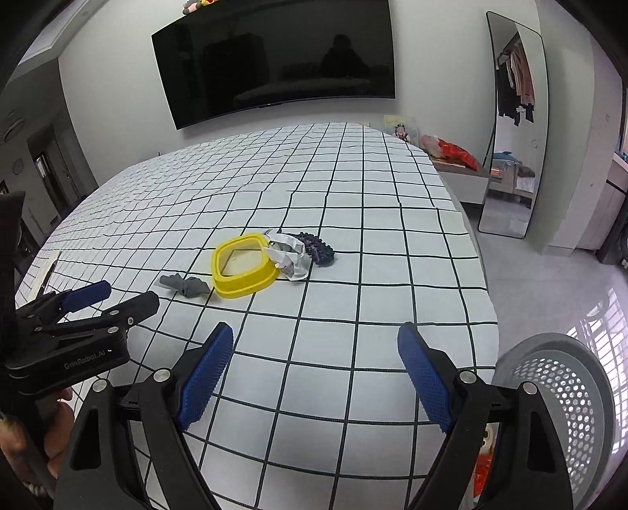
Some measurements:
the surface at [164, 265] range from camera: 10.2 inches
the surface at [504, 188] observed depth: 42.0 inches
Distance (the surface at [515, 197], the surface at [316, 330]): 62.9 inches
